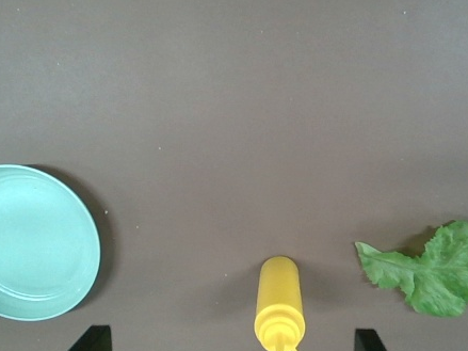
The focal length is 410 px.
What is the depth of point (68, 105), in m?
0.485
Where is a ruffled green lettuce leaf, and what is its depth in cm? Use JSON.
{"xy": [433, 272], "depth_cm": 49.7}
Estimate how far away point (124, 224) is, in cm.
51.2
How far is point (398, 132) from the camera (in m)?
0.478
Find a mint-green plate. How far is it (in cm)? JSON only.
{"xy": [18, 241], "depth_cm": 51.6}
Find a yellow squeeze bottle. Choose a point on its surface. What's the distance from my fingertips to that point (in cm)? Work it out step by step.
Where the fingertips would meet: pixel (236, 337), depth ~ 16.4 cm
Yellow squeeze bottle: pixel (279, 313), depth ~ 37.5 cm
Ahead = object depth - fingertip depth = 37.5 - 16.4 = 21.1 cm
Right of the fingertips ~ 2.5 cm
Down from the fingertips ~ 5.5 cm
Total distance = sqrt(ahead**2 + right**2 + down**2) = sqrt(21.1**2 + 2.5**2 + 5.5**2) = 21.9 cm
